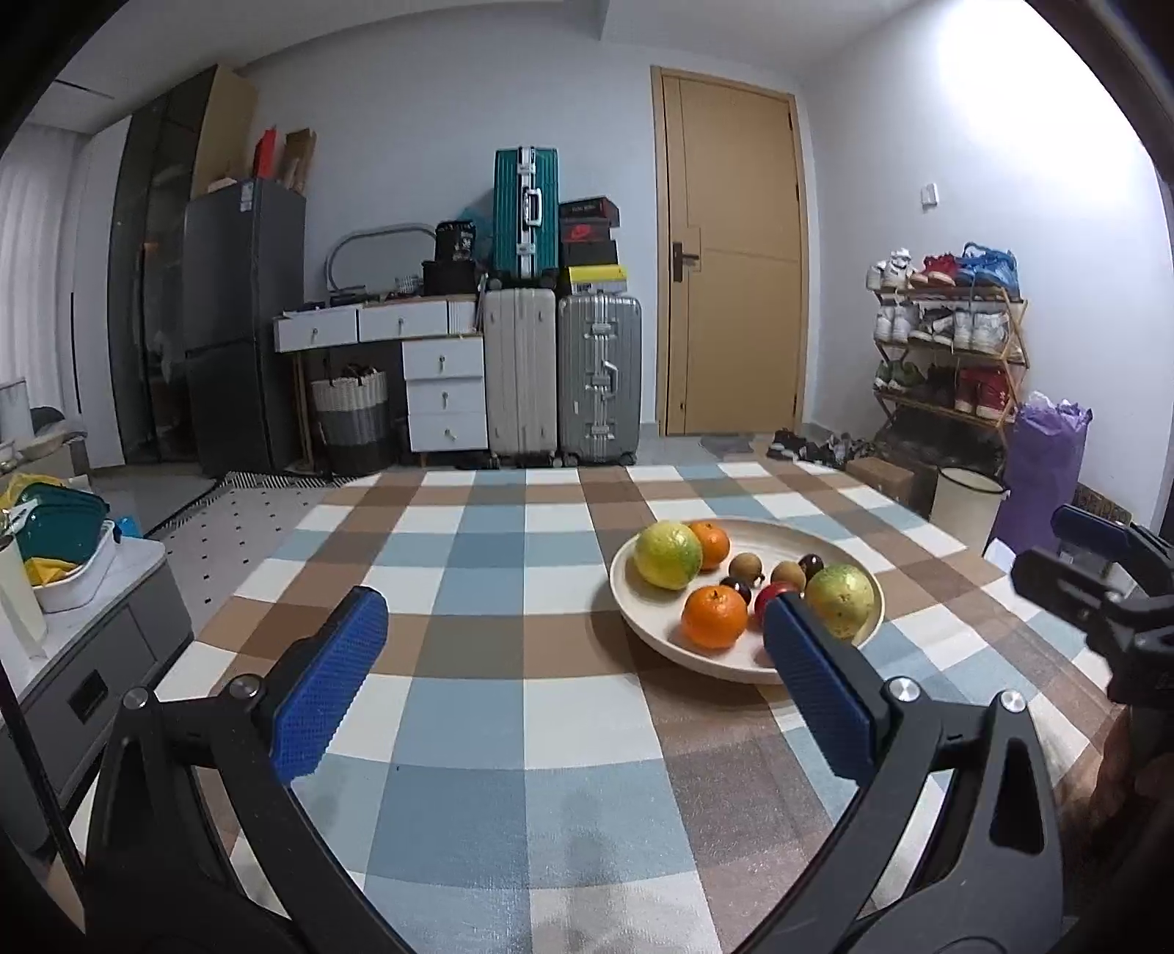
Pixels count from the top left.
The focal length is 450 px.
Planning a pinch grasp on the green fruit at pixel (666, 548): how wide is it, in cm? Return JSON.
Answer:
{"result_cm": 5.7}
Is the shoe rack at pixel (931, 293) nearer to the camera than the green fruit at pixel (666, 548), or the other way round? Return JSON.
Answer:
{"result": "green fruit"}
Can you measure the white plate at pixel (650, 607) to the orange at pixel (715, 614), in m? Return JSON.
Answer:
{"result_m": 0.072}
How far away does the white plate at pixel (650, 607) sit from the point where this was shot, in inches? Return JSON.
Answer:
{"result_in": 13.9}
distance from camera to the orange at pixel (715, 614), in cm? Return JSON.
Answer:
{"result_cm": 29.2}
